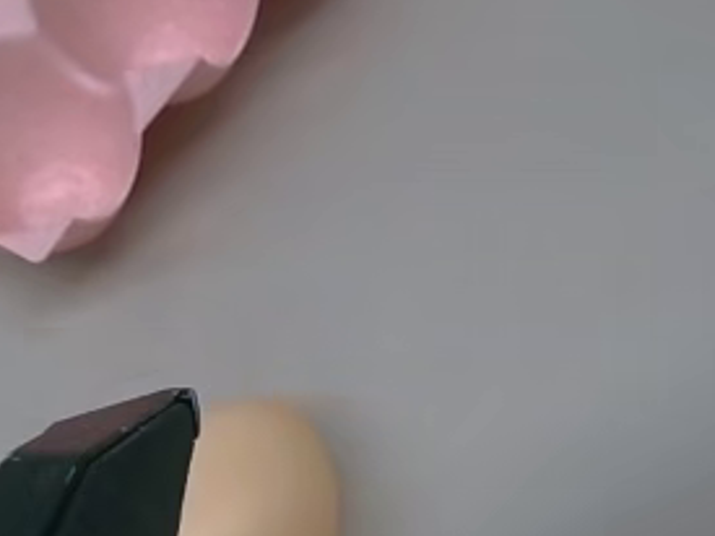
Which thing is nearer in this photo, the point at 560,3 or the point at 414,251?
the point at 414,251

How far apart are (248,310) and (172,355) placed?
19mm

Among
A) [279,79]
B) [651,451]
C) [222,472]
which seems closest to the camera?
[222,472]

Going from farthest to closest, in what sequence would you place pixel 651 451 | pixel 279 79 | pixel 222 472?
pixel 279 79 > pixel 651 451 > pixel 222 472

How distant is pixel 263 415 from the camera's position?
0.18 m

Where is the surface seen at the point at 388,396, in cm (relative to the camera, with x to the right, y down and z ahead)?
(0.7, 2.7, 21.1)

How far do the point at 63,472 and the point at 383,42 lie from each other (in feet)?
0.68

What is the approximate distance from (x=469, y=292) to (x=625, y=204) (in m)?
0.04

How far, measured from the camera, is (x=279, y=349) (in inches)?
8.63

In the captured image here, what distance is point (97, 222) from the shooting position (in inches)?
8.56

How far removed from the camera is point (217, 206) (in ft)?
0.79

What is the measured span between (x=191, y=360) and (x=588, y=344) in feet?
0.28

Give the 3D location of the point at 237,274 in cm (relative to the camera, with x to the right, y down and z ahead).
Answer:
(-2.6, 0.2, 23.1)

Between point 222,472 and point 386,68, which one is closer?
point 222,472

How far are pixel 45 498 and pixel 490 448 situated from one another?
14.1 cm

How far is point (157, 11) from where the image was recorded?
0.819ft

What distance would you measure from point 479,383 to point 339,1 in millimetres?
117

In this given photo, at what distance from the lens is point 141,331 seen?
0.735 feet

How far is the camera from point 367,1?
0.905ft

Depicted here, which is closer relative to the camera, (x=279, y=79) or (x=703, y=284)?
(x=703, y=284)

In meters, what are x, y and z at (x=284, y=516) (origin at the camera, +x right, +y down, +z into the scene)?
(-0.012, 0.042, 0.171)

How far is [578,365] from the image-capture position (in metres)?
0.21

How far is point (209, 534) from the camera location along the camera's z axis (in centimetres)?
16.6
